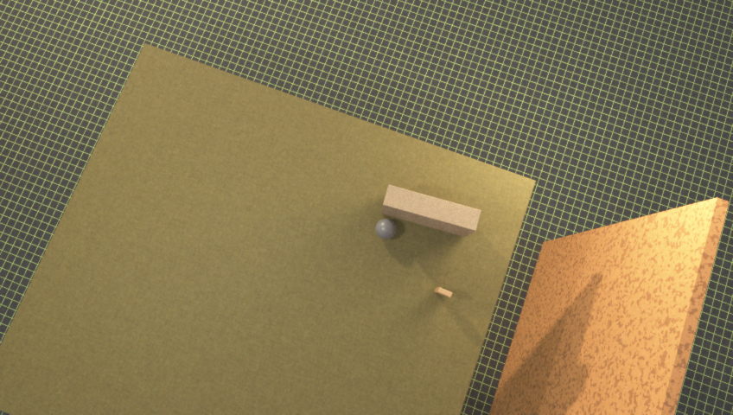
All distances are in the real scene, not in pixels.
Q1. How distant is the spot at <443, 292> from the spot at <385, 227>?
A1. 17.3 cm

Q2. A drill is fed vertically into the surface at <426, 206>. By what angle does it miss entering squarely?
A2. 0 degrees

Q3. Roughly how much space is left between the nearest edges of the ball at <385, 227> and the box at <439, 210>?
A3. 1.1 cm

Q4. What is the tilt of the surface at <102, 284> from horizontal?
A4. 0 degrees

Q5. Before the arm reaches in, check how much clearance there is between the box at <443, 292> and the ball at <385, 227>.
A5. 13.7 cm

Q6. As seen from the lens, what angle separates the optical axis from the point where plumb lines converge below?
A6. 9 degrees

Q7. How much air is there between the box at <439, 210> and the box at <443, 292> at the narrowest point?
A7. 11.8 cm

